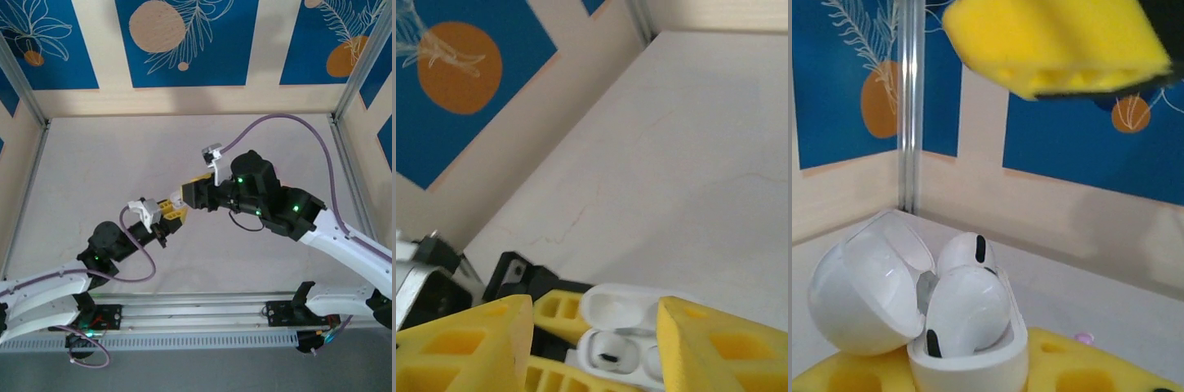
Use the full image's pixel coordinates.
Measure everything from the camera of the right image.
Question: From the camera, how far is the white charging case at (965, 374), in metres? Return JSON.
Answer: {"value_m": 0.060}

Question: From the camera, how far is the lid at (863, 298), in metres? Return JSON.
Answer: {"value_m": 0.060}

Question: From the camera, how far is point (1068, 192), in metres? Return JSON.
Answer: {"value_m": 0.761}

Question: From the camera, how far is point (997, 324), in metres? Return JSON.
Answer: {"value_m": 0.070}

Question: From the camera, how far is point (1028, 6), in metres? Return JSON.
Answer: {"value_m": 0.103}

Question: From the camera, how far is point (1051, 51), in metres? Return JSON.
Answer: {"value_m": 0.104}

